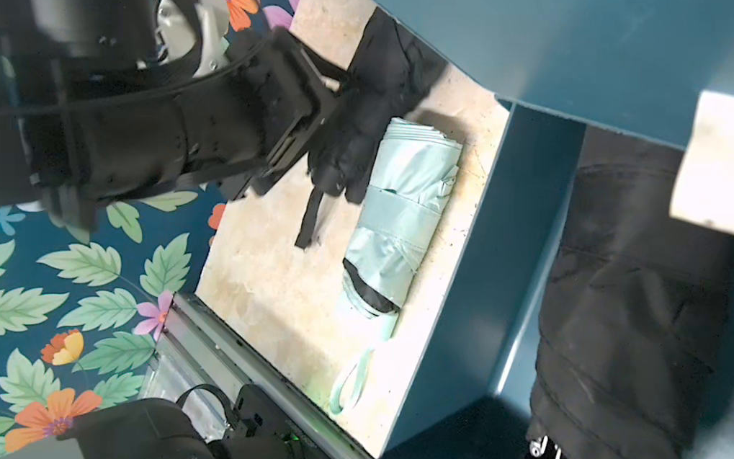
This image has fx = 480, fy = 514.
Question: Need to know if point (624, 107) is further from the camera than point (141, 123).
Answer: No

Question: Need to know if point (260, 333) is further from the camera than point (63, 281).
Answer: No

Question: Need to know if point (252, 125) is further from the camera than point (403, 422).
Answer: Yes

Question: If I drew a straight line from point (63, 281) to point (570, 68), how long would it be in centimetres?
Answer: Approximately 63.2 cm

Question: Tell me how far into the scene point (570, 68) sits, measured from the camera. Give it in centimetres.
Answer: Approximately 10.4 cm

